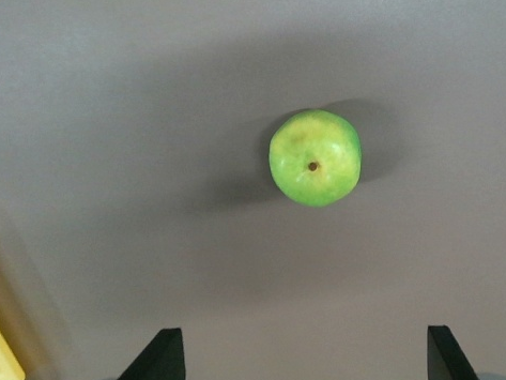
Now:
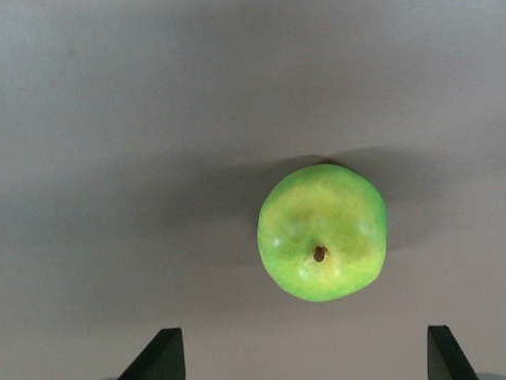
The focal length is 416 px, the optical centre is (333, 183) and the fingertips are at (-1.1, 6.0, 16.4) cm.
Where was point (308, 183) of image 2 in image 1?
[302, 117]
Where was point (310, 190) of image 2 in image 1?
[304, 120]
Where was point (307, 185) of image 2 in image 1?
[301, 118]
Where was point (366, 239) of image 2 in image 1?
[344, 151]
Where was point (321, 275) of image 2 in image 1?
[315, 181]
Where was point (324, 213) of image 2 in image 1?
[314, 135]
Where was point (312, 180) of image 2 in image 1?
[305, 115]
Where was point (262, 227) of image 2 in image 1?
[272, 150]
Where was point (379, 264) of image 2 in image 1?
[356, 172]
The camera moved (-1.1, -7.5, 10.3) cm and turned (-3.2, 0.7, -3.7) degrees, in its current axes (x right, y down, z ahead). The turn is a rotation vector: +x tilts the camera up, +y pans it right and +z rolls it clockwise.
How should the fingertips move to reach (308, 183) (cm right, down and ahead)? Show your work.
Match in image 1: (302, 117)
Lens distortion: small
Without the rotation = (302, 117) rotated by (3.2, -0.7, 3.7) degrees = (302, 91)
Disparity in y = 91 - 183 = -92 px
Pixels from centre = 91 - 183 = -92 px
Depth = (focal length × move down - pixels from centre × move ahead) / disparity = (416 × (-7.5) - (-92) × 10.3) / (-92) = (-3120 - (-947.6)) / (-92) = -2172.4 / (-92) = 23.6 cm
Right of the camera = (x - centre x) × depth / focal length = (308 - 333) × 23.6 / 416 = -1.4 cm
Down from the camera = (y - centre y) × depth / focal length = (183 - 183) × 23.6 / 416 = 0.0 cm
Offset = (right, down, depth) - fingertips = (-1.4, 0.0, 23.6) - (-1.1, 6.0, 16.4) = (-0.3, -6.0, 7.2) cm
Would the fingertips close on that exact spot? no
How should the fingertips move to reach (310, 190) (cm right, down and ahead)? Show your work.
Match in image 1: (304, 120)
Lens distortion: small
Without the rotation = (304, 120) rotated by (3.2, -0.7, 3.7) degrees = (303, 94)
Disparity in y = 94 - 190 = -96 px
Pixels from centre = 94 - 183 = -89 px
Depth = (focal length × move down - pixels from centre × move ahead) / disparity = (416 × (-7.5) - (-89) × 10.3) / (-96) = (-3120 - (-916.7)) / (-96) = -2203.3 / (-96) = 23.0 cm
Right of the camera = (x - centre x) × depth / focal length = (310 - 333) × 23.0 / 416 = -1.3 cm
Down from the camera = (y - centre y) × depth / focal length = (190 - 183) × 23.0 / 416 = 0.4 cm
Offset = (right, down, depth) - fingertips = (-1.3, 0.4, 23.0) - (-1.1, 6.0, 16.4) = (-0.2, -5.6, 6.6) cm
Would the fingertips close on that exact spot? no
